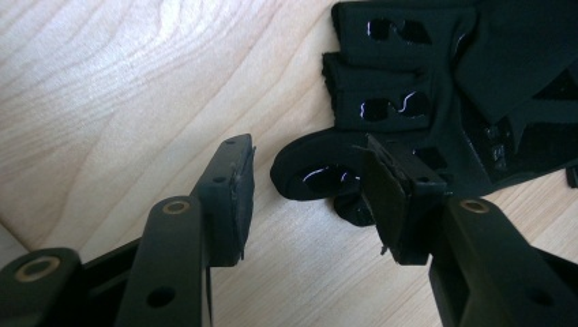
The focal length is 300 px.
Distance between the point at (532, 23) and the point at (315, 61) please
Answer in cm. 10.7
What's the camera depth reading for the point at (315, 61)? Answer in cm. 13.2
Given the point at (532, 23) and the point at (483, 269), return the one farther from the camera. point at (532, 23)
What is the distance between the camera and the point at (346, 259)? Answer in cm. 13.8
